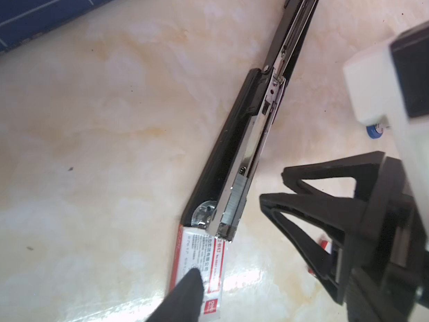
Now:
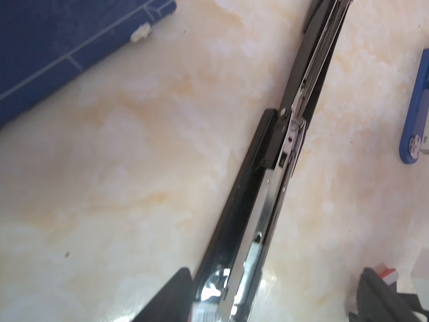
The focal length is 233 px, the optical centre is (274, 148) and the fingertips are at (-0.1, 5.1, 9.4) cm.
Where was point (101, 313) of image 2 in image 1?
[100, 227]
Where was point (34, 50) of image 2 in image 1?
out of view
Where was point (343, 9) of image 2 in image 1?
out of view
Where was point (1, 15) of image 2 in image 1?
out of view
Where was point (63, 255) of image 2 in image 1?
[67, 168]
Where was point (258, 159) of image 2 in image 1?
[244, 108]
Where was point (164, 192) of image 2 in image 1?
[159, 127]
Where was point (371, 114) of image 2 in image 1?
[342, 89]
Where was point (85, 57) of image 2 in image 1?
out of view
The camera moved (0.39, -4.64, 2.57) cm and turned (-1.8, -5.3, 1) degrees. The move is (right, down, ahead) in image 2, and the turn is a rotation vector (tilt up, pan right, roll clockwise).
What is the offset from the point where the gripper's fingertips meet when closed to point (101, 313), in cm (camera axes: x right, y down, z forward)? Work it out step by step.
Same point in image 1: (100, 227)
Lens distortion: small
Corrected for the turn = (100, 227) rotated by (1.8, 5.3, -1) degrees = (134, 217)
Parallax in y = 217 - 313 = -96 px
Pixels from centre = 217 - 148 = 69 px
Depth = (focal length * move down - pixels from centre * move ahead) / parallax = (233 * (-4.64) - 69 * 2.57) / (-96) = (-1081.12 - 177.33) / (-96) = -1258.45 / (-96) = 13.1 cm
Right of the camera ≈ -9.7 cm
Down from the camera ≈ 8.7 cm
From the fingertips = (right, down, depth) - fingertips = (-9.7, 8.7, 13.1) - (-0.1, 5.1, 9.4) = (-9.6, 3.6, 3.7) cm
Would closing now pinch that exact spot? no
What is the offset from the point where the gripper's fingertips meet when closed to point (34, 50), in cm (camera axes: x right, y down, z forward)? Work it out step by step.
Same point in image 1: out of view, so can't triangulate
Depth by eye ≈ 11.5 cm
Right of the camera ≈ -11.9 cm
Down from the camera ≈ -4.5 cm
From the fingertips = (right, down, depth) - fingertips = (-11.9, -4.5, 11.5) - (-0.1, 5.1, 9.4) = (-11.8, -9.6, 2.1) cm
Would closing now pinch that exact spot? no
